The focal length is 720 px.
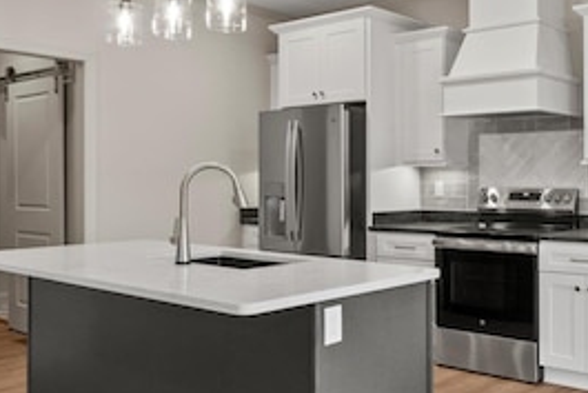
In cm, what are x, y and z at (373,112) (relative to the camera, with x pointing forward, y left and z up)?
(499, -57, 59)

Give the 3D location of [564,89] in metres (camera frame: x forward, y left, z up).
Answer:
(4.36, -1.74, 0.68)

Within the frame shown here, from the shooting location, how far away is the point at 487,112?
443cm

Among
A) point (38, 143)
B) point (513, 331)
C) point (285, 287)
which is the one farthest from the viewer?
point (38, 143)

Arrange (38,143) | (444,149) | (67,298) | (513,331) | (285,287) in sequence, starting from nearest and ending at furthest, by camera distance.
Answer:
1. (285,287)
2. (67,298)
3. (513,331)
4. (444,149)
5. (38,143)

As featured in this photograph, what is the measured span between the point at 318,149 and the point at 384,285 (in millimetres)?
2823

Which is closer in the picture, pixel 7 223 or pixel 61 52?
pixel 61 52

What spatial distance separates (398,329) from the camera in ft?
8.23

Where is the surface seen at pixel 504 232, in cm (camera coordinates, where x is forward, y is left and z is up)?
(416, -127, -22)

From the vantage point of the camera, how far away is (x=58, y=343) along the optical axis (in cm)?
351

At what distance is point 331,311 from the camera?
7.45 ft

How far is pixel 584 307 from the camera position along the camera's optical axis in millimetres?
3739

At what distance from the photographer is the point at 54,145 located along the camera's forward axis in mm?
5765

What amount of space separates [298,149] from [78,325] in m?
2.23

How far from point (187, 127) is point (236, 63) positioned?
28.7 inches

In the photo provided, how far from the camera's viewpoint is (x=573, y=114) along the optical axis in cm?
439

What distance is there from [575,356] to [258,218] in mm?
2743

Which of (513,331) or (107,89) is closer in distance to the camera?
(513,331)

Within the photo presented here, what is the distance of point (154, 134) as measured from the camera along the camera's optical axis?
18.2ft

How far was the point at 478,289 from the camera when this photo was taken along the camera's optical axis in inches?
167

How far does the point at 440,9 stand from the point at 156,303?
3430mm

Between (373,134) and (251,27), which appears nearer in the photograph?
(373,134)

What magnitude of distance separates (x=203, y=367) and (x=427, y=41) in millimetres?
3083
